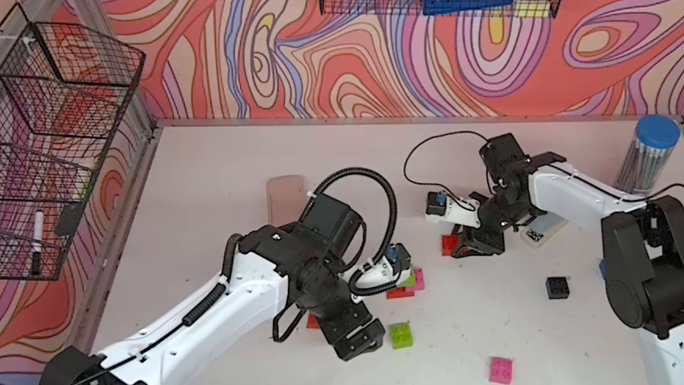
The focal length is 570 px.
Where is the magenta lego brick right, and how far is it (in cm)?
(501, 370), 87.3 cm
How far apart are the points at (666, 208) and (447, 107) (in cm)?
67.1
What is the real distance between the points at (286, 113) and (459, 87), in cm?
37.6
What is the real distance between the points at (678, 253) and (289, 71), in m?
0.817
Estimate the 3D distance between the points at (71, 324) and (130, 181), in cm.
31.3
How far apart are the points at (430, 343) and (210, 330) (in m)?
0.492
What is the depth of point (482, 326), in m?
0.933
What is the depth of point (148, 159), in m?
1.187
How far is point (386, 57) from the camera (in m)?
1.155
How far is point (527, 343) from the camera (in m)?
0.920
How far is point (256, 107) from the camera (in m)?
1.235
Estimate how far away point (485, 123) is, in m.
1.263
